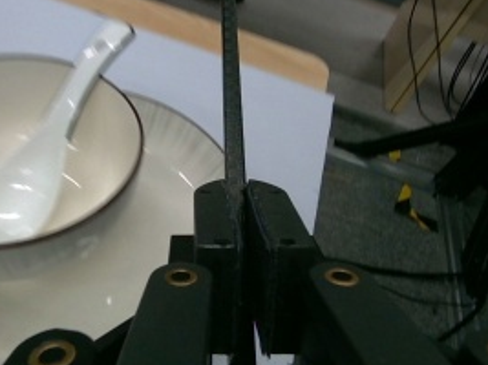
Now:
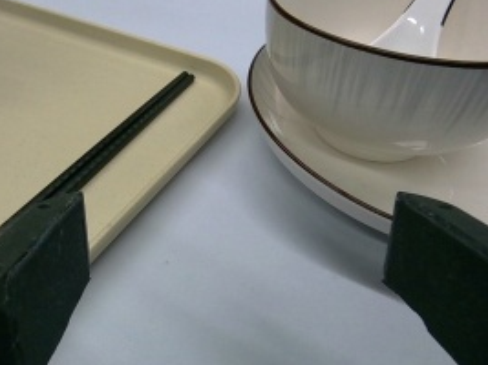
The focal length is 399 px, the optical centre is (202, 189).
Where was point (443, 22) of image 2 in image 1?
[69, 137]
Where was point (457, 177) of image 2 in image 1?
[92, 270]
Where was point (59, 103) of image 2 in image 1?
out of view
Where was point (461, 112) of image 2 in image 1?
[6, 269]
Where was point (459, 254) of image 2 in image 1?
on the gripper
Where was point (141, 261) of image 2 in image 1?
out of view
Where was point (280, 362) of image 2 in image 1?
out of view
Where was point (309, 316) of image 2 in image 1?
out of view
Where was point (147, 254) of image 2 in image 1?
out of view
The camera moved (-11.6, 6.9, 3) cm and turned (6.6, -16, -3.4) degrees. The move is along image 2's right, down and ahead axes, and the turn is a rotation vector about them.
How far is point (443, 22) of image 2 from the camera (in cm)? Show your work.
Match in image 1: (69, 137)
Lens distortion: small
Corrected for the turn = (69, 137) rotated by (-6.6, 16, 3.4) degrees = (187, 181)
Shift in x = 187 − 443 = -256 px
Pixels from centre = 187 − 202 = -15 px
Depth = (focal length × move right − pixels from centre × move ahead) ÷ shift = (399 × (-11.6) − (-15) × 3) ÷ (-256) = (-4628.4 − (-45)) ÷ (-256) = -4583.4 ÷ (-256) = 17.9 cm
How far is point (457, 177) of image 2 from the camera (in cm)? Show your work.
Match in image 1: (92, 270)
Lens distortion: small
Corrected for the turn = (92, 270) rotated by (-6.6, 16, 3.4) degrees = (199, 312)
Shift in x = 199 − 457 = -258 px
Pixels from centre = 199 − 202 = -3 px
Depth = (focal length × move right − pixels from centre × move ahead) ÷ shift = (399 × (-11.6) − (-3) × 3) ÷ (-258) = (-4628.4 − (-9)) ÷ (-258) = -4619.4 ÷ (-258) = 17.9 cm
